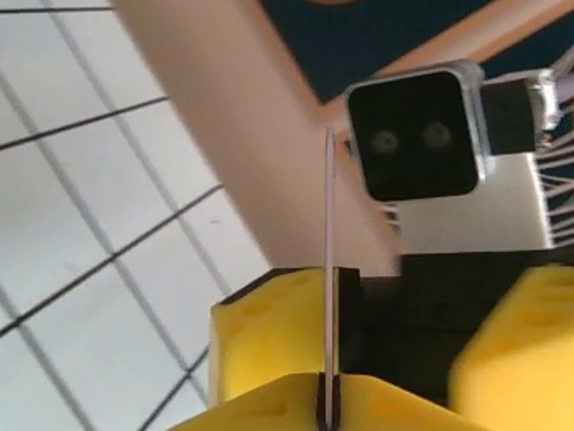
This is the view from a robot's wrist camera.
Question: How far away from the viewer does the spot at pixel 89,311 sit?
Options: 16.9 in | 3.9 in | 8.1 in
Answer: 16.9 in

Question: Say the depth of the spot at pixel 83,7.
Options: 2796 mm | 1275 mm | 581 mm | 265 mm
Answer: 581 mm

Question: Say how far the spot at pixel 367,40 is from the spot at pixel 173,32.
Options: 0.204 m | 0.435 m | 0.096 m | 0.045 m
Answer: 0.204 m

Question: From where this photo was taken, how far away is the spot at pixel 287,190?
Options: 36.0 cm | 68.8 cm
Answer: 68.8 cm

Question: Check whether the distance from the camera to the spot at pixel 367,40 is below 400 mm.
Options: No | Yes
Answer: No

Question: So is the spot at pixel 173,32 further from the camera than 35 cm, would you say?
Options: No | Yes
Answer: Yes

